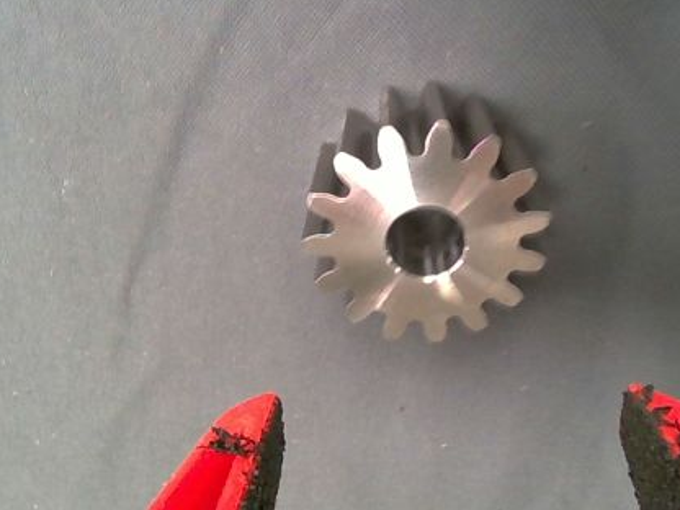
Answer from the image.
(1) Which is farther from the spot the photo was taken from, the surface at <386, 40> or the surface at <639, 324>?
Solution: the surface at <639, 324>
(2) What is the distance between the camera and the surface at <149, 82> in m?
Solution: roughly 0.146 m
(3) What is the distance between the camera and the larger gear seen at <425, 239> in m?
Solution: roughly 0.143 m
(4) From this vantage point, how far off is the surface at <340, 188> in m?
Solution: roughly 0.138 m
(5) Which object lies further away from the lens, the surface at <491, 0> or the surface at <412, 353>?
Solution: the surface at <412, 353>
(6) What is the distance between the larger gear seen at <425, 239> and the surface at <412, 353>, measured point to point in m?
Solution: roughly 0.048 m
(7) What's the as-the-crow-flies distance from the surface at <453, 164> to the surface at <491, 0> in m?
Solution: roughly 0.038 m
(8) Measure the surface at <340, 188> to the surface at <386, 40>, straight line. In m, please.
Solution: roughly 0.035 m
